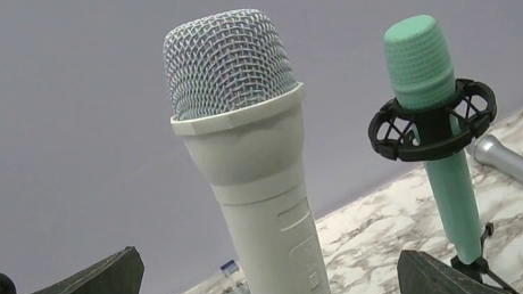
Does `assert z(the white microphone at pixel (237, 95)) <= z(the teal microphone at pixel (421, 70))` pass, with z the distance along the camera's optical axis? -> Yes.
If you traced a finger across the picture starting from its left side, would it hit the white microphone at pixel (237, 95) after the teal microphone at pixel (421, 70)? -> No.
Dragging both straight at the camera, does the white microphone at pixel (237, 95) reach it before the teal microphone at pixel (421, 70)? -> Yes.
If the teal microphone at pixel (421, 70) is tapped gently on its right side as the camera sees it, so it shifts a bit, are the white microphone at pixel (237, 95) and the teal microphone at pixel (421, 70) further apart or closer together afterwards? -> Closer together.
